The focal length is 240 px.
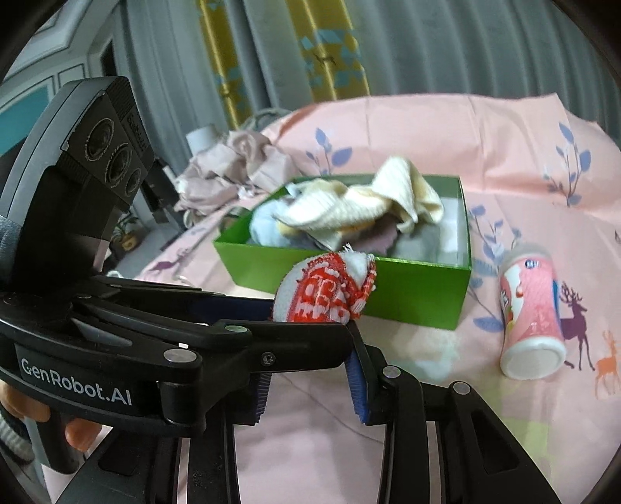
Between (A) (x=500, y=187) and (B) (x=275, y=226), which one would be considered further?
(A) (x=500, y=187)

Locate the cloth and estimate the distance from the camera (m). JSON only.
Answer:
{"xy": [326, 287], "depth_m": 0.109}

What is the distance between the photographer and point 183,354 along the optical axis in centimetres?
4.3

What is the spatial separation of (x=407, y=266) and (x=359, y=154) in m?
0.40

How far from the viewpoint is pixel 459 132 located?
0.35m

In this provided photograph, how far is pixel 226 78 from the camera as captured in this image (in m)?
0.83

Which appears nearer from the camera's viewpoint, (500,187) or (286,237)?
(286,237)

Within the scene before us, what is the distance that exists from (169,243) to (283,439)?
1.80 m

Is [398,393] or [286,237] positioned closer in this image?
[398,393]

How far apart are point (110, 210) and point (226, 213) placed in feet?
0.91

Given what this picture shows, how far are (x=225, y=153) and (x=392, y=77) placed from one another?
0.68 meters

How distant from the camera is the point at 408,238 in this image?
0.789ft

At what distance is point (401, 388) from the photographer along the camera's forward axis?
68 mm

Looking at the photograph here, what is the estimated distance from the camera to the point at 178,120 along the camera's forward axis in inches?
42.83

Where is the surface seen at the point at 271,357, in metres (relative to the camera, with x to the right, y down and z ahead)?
(-0.011, 0.028, 0.070)

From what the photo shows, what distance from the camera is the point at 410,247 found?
237 millimetres

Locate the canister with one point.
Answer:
[532,306]

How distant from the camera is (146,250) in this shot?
164.4 cm

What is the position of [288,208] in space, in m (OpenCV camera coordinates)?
(-0.021, -0.062, 0.255)

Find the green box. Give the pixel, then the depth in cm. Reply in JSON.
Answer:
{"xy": [408, 295], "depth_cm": 17.4}
